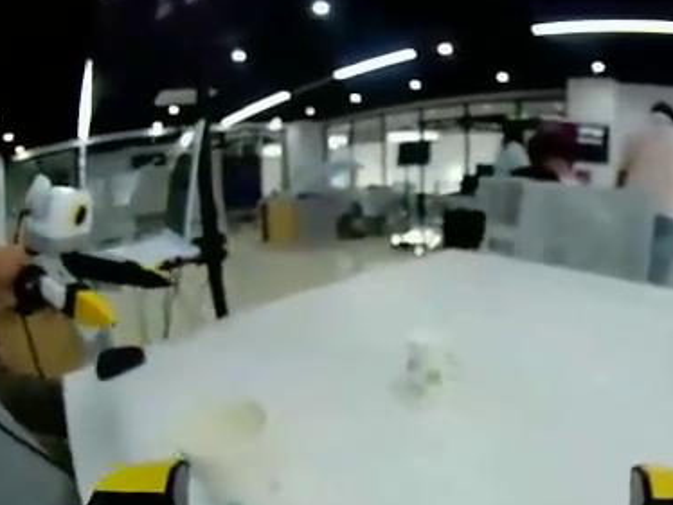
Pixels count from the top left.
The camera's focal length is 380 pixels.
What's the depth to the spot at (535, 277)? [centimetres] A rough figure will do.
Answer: 90cm
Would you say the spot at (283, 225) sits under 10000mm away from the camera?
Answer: yes
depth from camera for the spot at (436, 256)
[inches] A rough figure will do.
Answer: 47in
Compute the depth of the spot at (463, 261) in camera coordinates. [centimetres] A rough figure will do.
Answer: 110cm
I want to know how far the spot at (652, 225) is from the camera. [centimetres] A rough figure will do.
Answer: 78cm
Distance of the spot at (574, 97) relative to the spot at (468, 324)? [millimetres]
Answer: 5052mm
